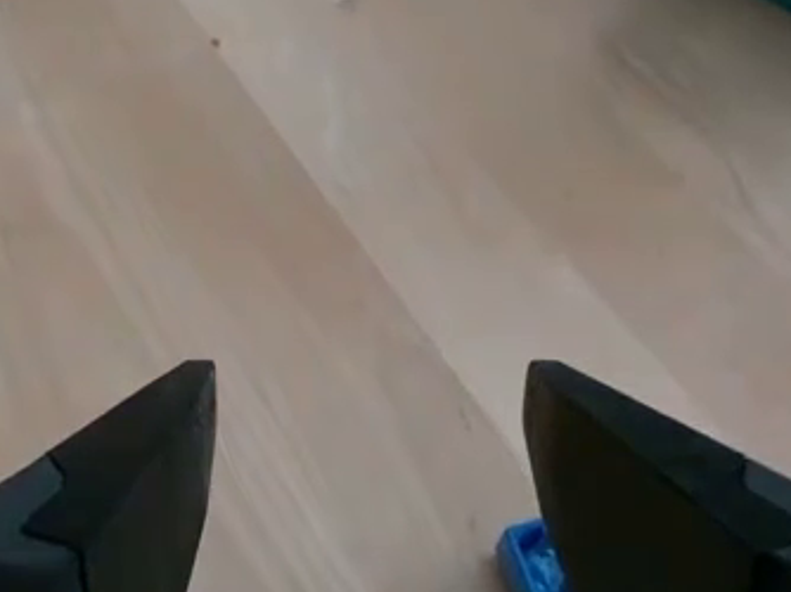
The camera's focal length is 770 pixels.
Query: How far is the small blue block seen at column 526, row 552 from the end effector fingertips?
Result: It measures 8.2 cm.
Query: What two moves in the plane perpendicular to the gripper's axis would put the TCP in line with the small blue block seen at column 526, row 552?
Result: Go 3.9 cm to the right and 6.2 cm down.
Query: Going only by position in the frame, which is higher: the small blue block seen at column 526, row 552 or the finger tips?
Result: The finger tips are higher in the frame.
